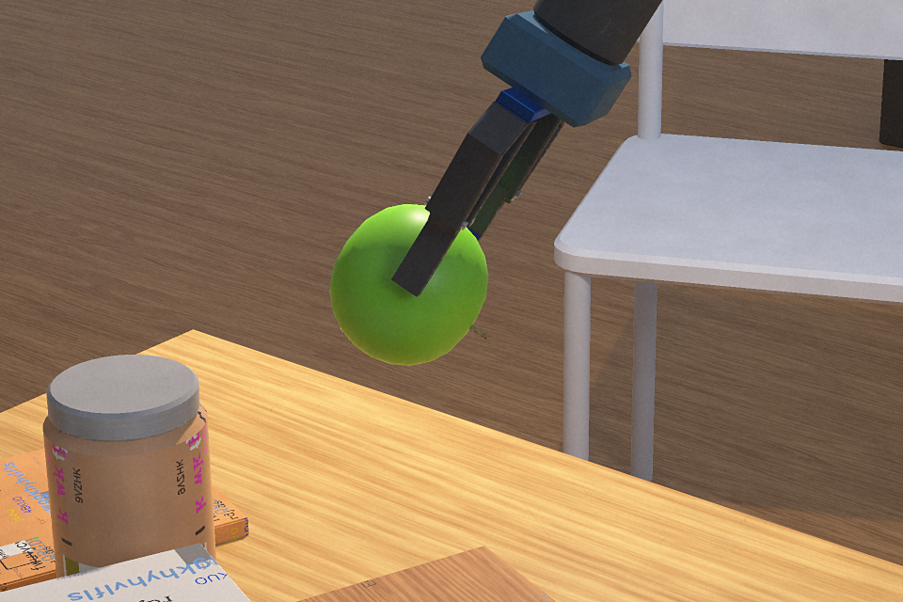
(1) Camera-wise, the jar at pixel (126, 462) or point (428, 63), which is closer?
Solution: I'd say the jar at pixel (126, 462).
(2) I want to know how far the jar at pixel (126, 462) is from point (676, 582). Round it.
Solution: Around 0.31 metres, point to point.
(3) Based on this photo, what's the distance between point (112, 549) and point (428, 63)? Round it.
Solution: 3.61 metres or so.
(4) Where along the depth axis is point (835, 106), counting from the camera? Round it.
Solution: Maybe 4.28 metres.
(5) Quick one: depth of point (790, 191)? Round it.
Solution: Approximately 2.43 metres.
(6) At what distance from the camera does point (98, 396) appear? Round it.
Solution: The camera is 1.04 metres from point (98, 396).
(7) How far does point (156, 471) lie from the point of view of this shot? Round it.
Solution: 1.04 metres from the camera.
